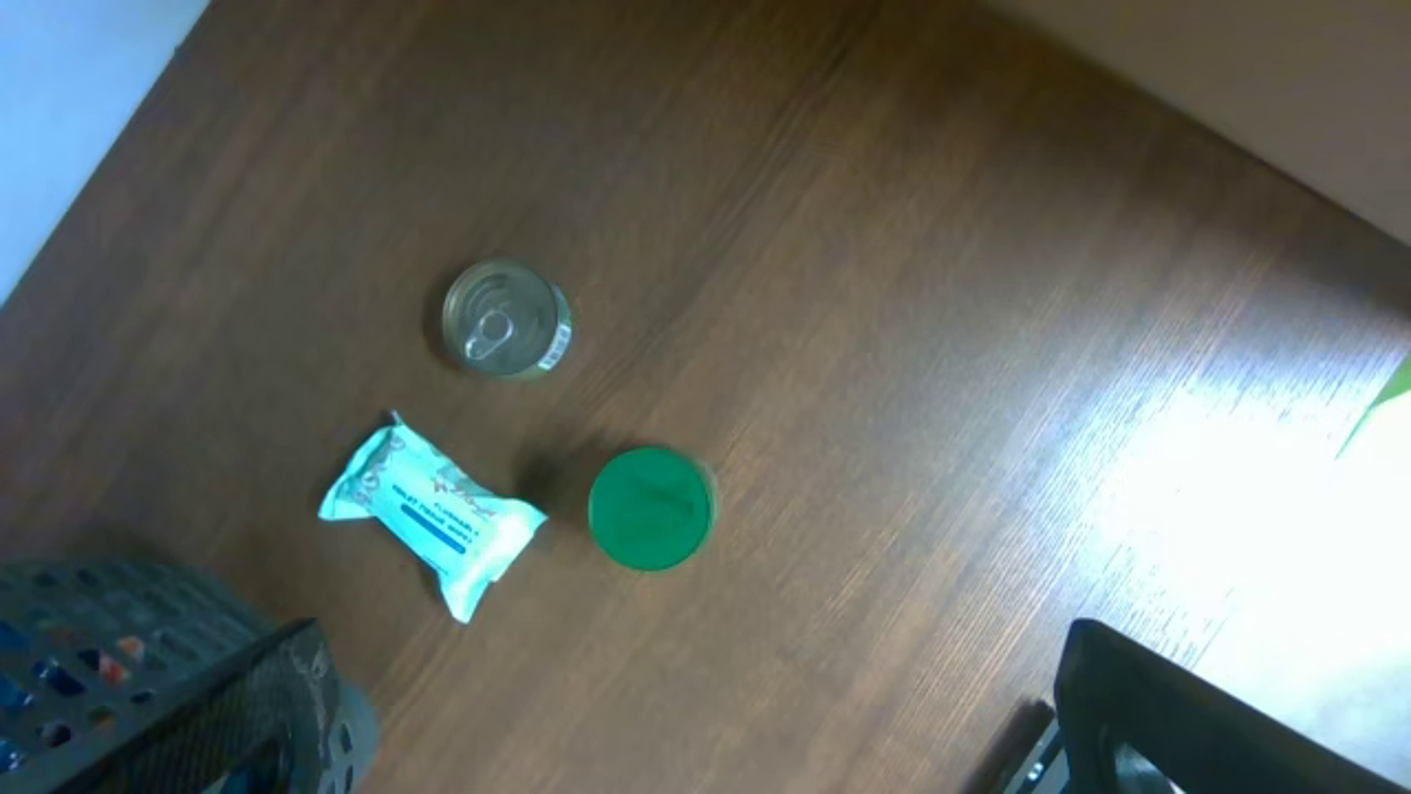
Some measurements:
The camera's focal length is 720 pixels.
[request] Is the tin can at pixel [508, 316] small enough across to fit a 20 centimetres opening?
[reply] Yes
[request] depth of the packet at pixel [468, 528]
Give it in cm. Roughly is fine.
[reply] It's roughly 44 centimetres from the lens.
